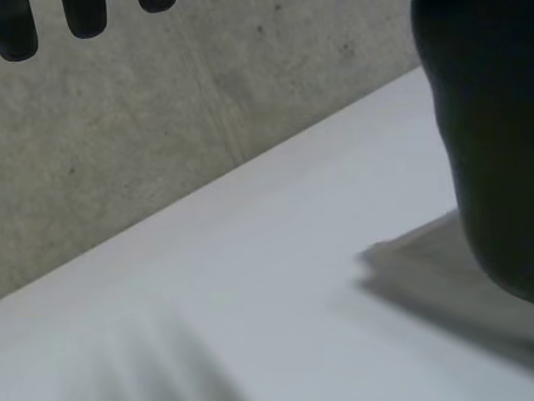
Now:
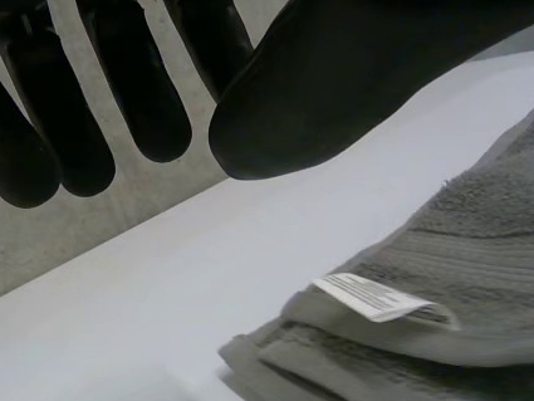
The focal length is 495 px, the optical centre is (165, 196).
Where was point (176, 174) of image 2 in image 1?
[290, 105]
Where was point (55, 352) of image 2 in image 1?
[206, 267]
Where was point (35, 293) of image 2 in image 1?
[163, 223]
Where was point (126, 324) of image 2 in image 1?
[274, 240]
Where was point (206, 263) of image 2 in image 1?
[344, 183]
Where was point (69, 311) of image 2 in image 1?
[207, 233]
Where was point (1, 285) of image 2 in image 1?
[127, 218]
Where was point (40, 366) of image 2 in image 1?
[195, 279]
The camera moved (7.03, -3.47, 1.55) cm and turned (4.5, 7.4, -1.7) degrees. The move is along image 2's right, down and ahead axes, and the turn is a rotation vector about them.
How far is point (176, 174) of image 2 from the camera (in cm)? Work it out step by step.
Match in image 1: (290, 105)
Lens distortion: small
With the camera's turn undone = (290, 105) rotated by (-4.5, -7.4, 1.7) degrees = (225, 149)
Shift in x = 225 − 176 = 49 px
Pixels from centre = 225 − 165 = 60 px
Depth = (focal length × move right − pixels from centre × move ahead) / shift = (495 × 7.03 − 60 × 1.55) / 49 = (3479.85 − 93) / 49 = 3386.85 / 49 = 69.1 cm
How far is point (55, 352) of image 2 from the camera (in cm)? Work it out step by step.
Match in image 1: (206, 267)
Lens distortion: small
With the camera's turn undone = (206, 267) rotated by (-4.5, -7.4, 1.7) degrees = (139, 307)
Shift in x = 139 − 55 = 84 px
Pixels from centre = 139 − 165 = -26 px
Depth = (focal length × move right − pixels from centre × move ahead) / shift = (495 × 7.03 − (-26) × 1.55) / 84 = (3479.85 − (-40.3)) / 84 = 3520.15 / 84 = 41.9 cm
